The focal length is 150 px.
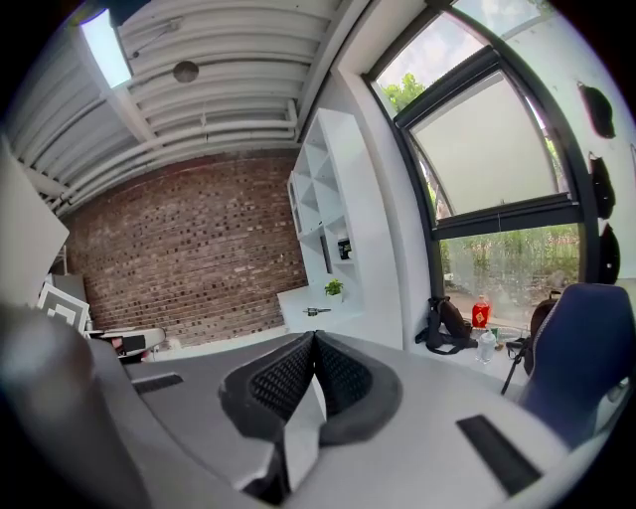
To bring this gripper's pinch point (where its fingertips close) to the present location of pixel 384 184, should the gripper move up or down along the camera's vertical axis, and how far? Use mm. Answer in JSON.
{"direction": "up", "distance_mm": 478}

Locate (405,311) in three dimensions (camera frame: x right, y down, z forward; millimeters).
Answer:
(529, 325, 802)

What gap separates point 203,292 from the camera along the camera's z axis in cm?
130.8

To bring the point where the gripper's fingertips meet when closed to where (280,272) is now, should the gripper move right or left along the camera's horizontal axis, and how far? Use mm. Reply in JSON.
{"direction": "left", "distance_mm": 403}

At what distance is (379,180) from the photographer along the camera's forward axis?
0.804 meters

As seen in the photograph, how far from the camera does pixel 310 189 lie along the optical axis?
1054 millimetres

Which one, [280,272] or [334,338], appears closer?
[334,338]

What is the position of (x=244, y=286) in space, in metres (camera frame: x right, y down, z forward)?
(-0.769, 0.305, 1.472)

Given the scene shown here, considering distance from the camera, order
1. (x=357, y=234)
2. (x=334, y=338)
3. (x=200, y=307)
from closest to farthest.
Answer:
(x=334, y=338), (x=357, y=234), (x=200, y=307)

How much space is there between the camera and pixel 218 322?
52.97 inches

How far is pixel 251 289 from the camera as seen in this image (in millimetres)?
1494

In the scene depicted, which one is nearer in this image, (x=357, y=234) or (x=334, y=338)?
(x=334, y=338)

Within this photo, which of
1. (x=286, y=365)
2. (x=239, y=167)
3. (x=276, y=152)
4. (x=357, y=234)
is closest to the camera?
(x=286, y=365)

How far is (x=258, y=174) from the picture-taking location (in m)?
1.543

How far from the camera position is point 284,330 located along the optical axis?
1.517 meters

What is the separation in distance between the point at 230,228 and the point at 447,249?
6.237 feet

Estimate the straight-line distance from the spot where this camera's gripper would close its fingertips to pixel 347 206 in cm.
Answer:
64.2

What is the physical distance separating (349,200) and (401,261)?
459 mm

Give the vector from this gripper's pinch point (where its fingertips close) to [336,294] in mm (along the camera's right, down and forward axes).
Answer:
(112, 161, 742)

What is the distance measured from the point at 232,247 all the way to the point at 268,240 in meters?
0.396

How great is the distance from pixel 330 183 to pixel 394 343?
1074 millimetres

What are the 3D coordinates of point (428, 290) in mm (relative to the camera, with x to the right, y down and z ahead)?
(731, 218, 850)

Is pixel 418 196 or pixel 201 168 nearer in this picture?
pixel 418 196

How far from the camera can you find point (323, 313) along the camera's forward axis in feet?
2.538

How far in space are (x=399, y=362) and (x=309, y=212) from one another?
1.343 m

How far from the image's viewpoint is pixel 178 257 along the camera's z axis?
122.1 cm

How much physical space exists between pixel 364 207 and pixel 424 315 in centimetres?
80.0
